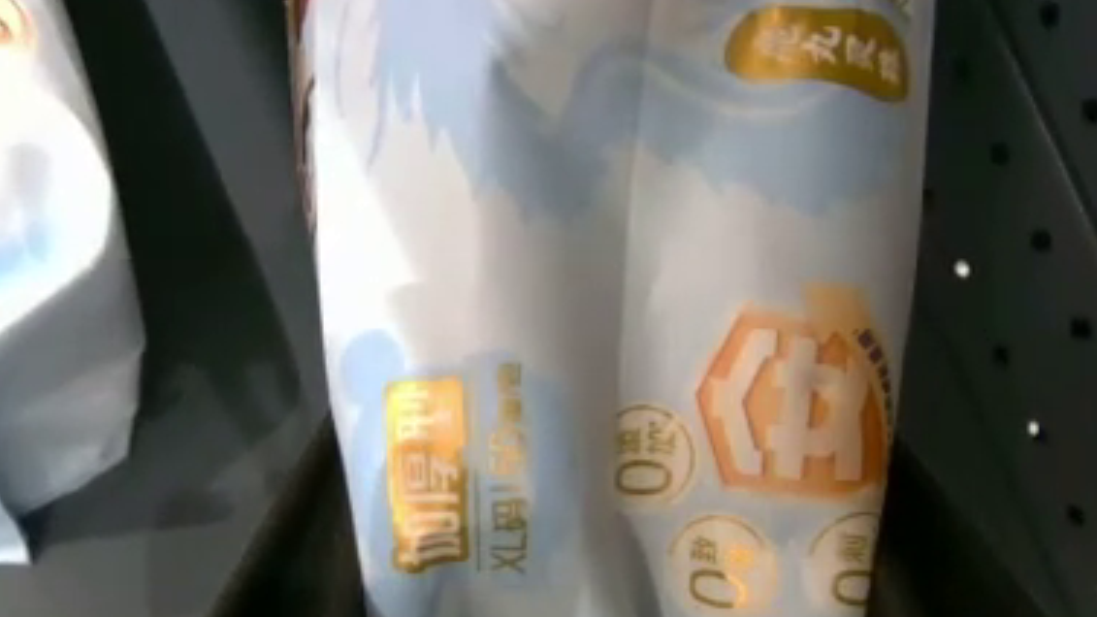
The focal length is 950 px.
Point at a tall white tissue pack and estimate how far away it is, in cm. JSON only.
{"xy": [615, 85], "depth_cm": 8.4}
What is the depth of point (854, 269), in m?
0.087
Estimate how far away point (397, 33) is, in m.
0.084
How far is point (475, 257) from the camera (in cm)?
8.5
